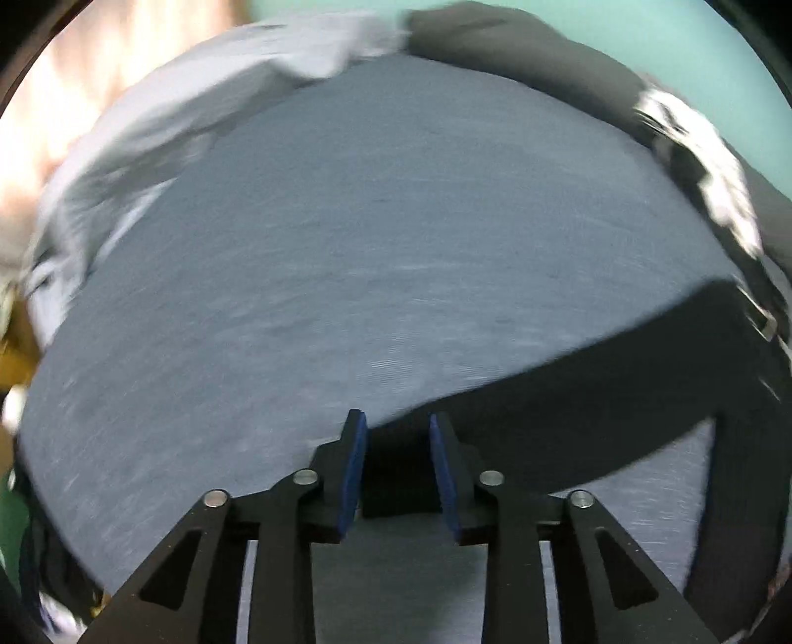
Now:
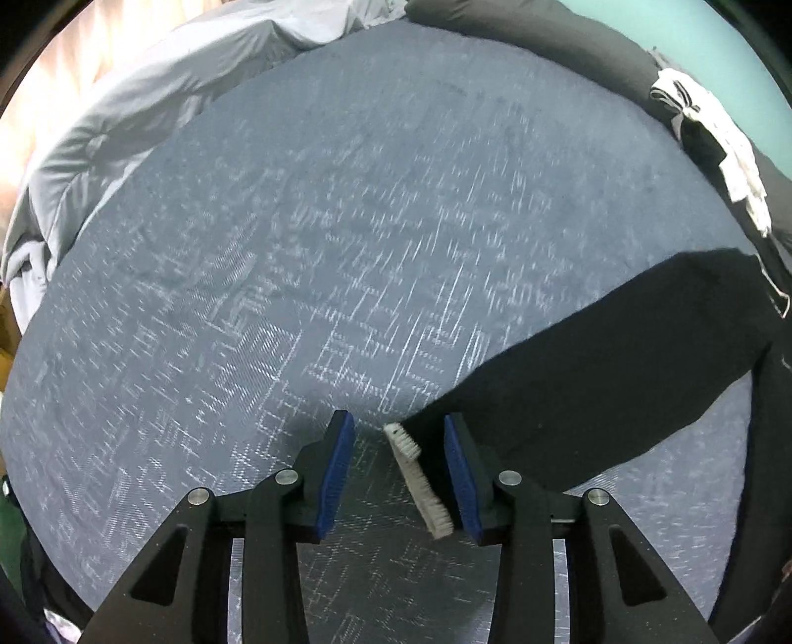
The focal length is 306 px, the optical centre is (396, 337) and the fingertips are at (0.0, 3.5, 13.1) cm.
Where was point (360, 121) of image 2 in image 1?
[360, 158]
